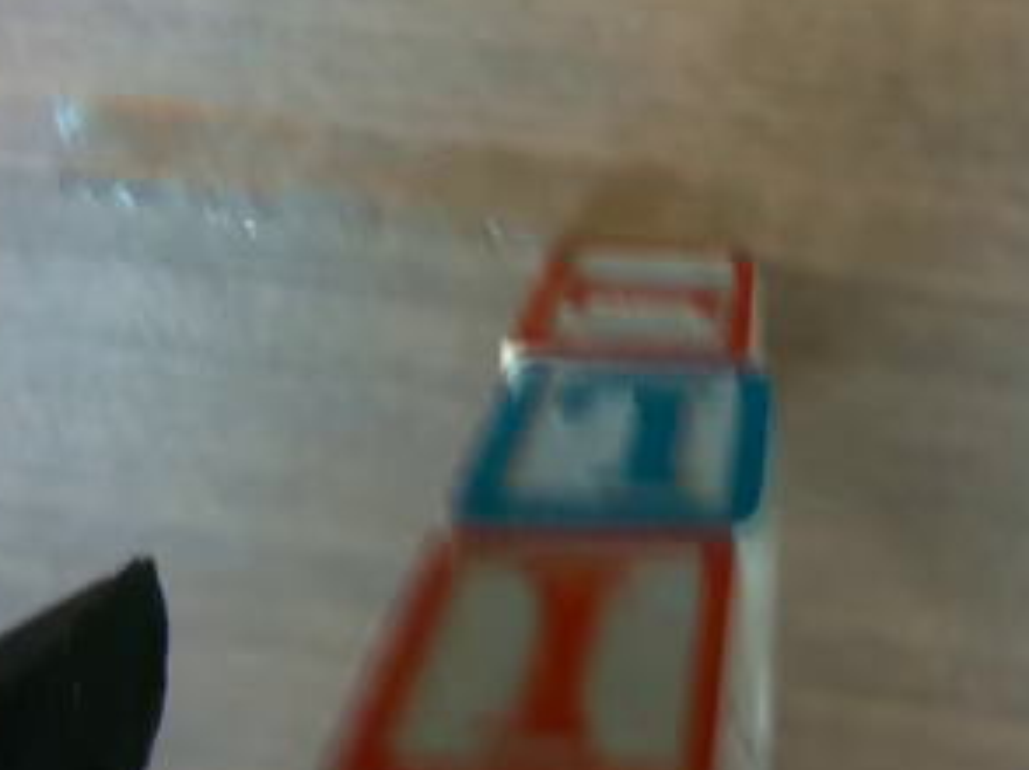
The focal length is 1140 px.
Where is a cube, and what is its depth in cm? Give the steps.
Position in the image: (624, 302)
Edges: (527, 302), (761, 305)
Apparent size = √((761 − 527)² + (305 − 302)²) = 234 px
Actual size ≈ 3.0 cm
Distance = focal length × actual size / apparent size = 1140 × 3.0 / 234 = 14.6 cm
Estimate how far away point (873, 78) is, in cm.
14.7
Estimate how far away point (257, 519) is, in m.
0.191
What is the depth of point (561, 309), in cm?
14.4
